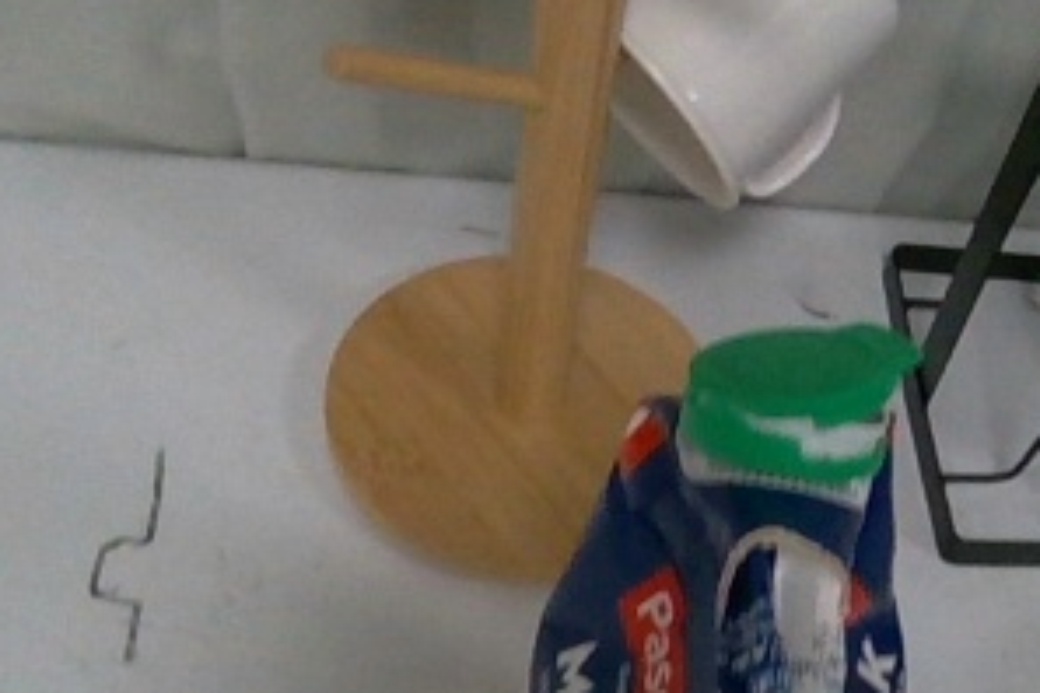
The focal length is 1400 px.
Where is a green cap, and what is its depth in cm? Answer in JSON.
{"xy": [782, 400], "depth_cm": 19.8}
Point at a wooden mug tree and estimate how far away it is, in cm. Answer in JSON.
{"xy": [484, 383], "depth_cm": 44.4}
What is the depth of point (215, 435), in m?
0.437
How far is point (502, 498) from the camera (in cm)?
41.9
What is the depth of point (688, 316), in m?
0.488
